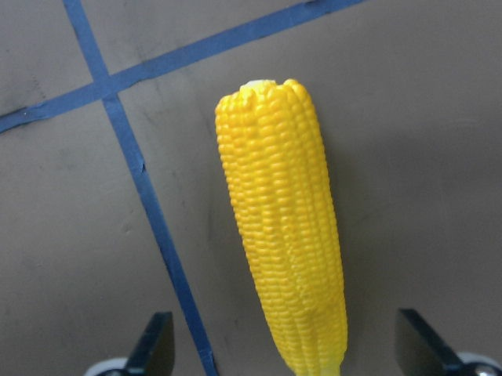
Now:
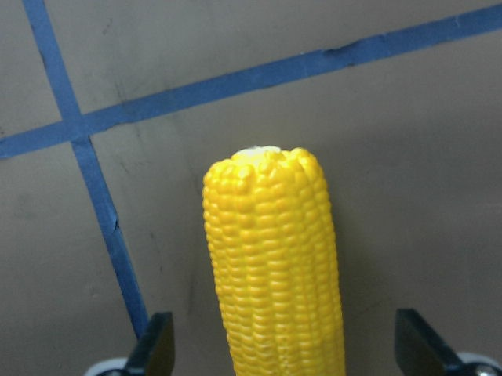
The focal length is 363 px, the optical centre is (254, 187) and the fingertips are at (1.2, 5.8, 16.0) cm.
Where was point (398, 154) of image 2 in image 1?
[374, 85]
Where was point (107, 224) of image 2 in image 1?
[136, 168]
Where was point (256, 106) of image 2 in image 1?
[253, 54]
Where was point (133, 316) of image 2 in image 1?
[162, 247]
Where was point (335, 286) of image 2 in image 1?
[327, 190]
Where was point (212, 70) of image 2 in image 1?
[214, 28]
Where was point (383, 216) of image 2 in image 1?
[366, 138]
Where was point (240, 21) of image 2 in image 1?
out of view
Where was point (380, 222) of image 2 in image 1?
[363, 143]
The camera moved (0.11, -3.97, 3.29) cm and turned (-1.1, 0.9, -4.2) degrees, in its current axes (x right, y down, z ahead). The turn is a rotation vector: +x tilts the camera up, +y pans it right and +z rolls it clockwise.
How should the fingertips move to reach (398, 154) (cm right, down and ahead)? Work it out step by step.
Same point in image 1: (374, 85)
Lens distortion: small
Corrected for the turn = (374, 85) rotated by (1.1, -0.9, 4.2) degrees = (376, 87)
Shift in y = 87 − 154 = -67 px
Pixels from centre = 87 − 187 = -100 px
Depth = (focal length × move down − pixels from centre × move ahead) / shift = (363 × (-3.97) − (-100) × 3.29) / (-67) = (-1441.11 − (-329)) / (-67) = -1112.11 / (-67) = 16.6 cm
Right of the camera = (x − centre x) × depth / focal length = (398 − 254) × 16.6 / 363 = 6.6 cm
Down from the camera = (y − centre y) × depth / focal length = (154 − 187) × 16.6 / 363 = -1.5 cm
From the fingertips = (right, down, depth) − fingertips = (6.6, -1.5, 16.6) − (1.2, 5.8, 16.0) = (5.4, -7.3, 0.6) cm
Would the fingertips close on that exact spot? no
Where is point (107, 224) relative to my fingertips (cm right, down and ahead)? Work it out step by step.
Same point in image 1: (136, 168)
Lens distortion: small
Corrected for the turn = (136, 168) rotated by (1.1, -0.9, 4.2) degrees = (131, 152)
Shift in y = 152 − 224 = -72 px
Pixels from centre = 152 − 187 = -35 px
Depth = (focal length × move down − pixels from centre × move ahead) / shift = (363 × (-3.97) − (-35) × 3.29) / (-72) = (-1441.11 − (-115.15)) / (-72) = -1325.96 / (-72) = 18.4 cm
Right of the camera = (x − centre x) × depth / focal length = (107 − 254) × 18.4 / 363 = -7.5 cm
Down from the camera = (y − centre y) × depth / focal length = (224 − 187) × 18.4 / 363 = 1.9 cm
From the fingertips = (right, down, depth) − fingertips = (-7.5, 1.9, 18.4) − (1.2, 5.8, 16.0) = (-8.7, -3.9, 2.4) cm
Would the fingertips close on that exact spot? no
